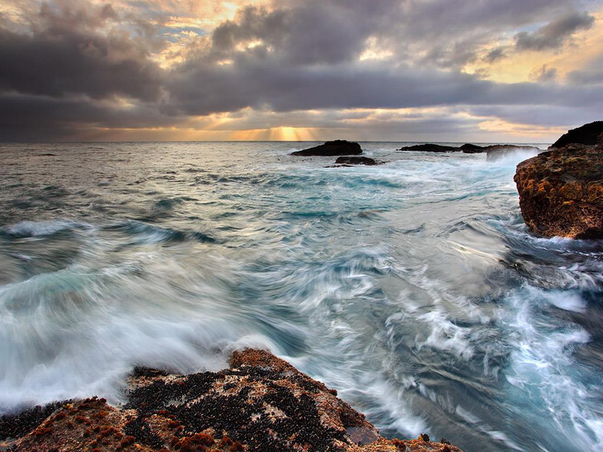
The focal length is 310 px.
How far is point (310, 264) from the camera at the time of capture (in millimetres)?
6719

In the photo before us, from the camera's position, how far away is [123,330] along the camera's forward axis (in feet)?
11.8

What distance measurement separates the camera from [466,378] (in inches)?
128

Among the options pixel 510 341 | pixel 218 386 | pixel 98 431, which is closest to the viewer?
pixel 98 431

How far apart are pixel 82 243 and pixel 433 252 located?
816cm

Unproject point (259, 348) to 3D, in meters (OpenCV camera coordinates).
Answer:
(-0.48, 1.40, 3.56)

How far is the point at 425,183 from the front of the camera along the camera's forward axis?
17672mm

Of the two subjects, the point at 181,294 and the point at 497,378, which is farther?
the point at 181,294

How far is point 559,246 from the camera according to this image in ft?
21.4

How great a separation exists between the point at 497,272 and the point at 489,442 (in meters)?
3.87

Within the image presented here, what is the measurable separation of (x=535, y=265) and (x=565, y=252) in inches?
41.1

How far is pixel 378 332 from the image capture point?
4141 mm

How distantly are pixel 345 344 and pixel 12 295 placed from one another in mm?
4484

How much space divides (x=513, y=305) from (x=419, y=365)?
7.06ft

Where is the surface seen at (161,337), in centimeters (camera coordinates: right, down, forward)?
(-159, 127, 352)

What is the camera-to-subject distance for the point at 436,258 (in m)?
6.52

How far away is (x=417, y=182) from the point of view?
1781 cm

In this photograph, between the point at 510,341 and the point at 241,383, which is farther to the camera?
the point at 510,341

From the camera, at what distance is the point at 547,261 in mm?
5973

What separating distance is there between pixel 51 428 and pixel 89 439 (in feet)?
0.89

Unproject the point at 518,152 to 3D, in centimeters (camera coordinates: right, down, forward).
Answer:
(1934, -653, 2761)

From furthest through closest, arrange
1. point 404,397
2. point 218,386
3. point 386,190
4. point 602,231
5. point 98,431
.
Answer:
point 386,190 → point 602,231 → point 404,397 → point 218,386 → point 98,431

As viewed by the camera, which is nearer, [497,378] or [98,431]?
[98,431]
